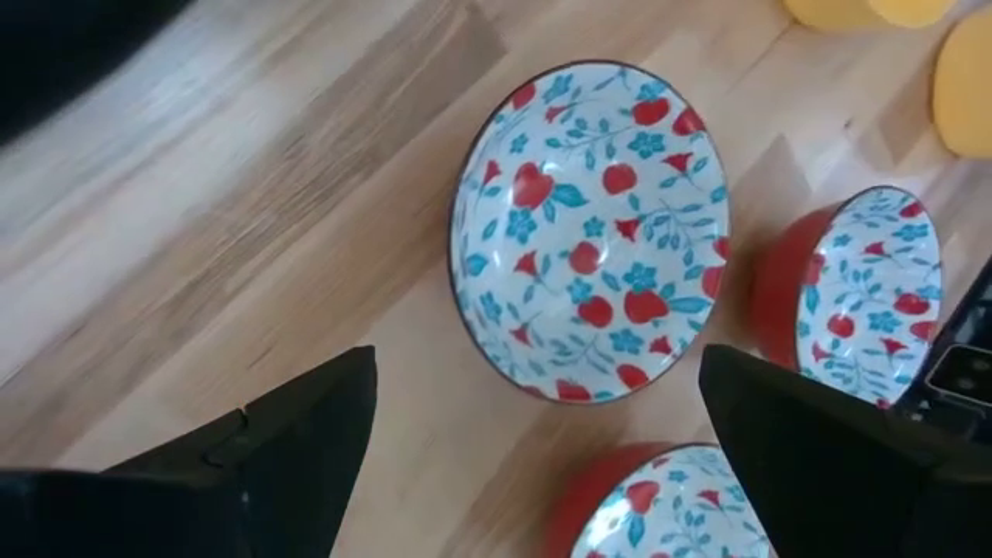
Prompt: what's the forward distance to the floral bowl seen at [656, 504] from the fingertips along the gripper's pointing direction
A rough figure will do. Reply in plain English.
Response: Projected onto the approach axis, the distance from the fingertips to the floral bowl seen at [656, 504] comes to 0.11 meters.

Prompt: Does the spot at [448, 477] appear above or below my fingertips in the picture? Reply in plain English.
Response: In the picture, the spot at [448, 477] is below the fingertips.

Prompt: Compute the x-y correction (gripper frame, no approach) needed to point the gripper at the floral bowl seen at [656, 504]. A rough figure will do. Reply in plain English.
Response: In the gripper frame, pointing the fingers straight at the floral bowl seen at [656, 504] calls for a shift of 0.07 meters to the right and 0.14 meters down.

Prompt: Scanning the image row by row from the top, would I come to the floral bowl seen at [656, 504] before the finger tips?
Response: No.

